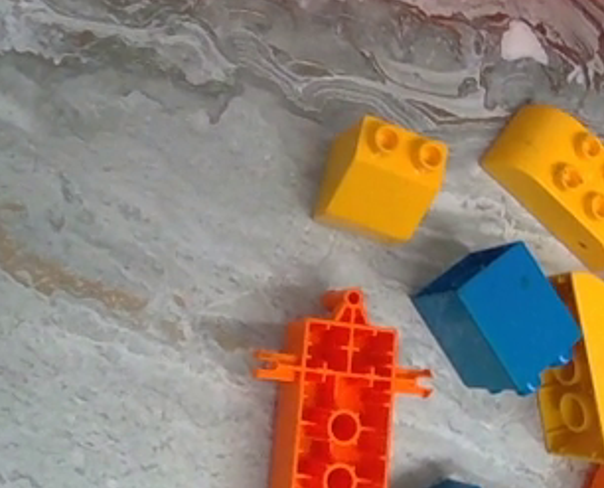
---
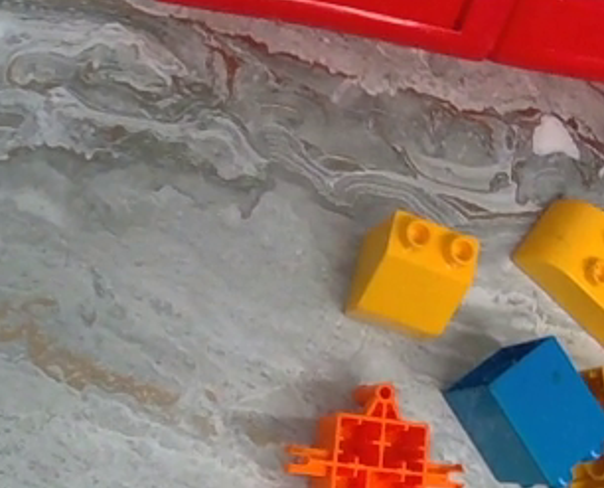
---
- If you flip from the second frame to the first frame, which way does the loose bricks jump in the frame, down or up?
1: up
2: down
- 1
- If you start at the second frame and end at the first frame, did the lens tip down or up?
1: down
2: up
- 1
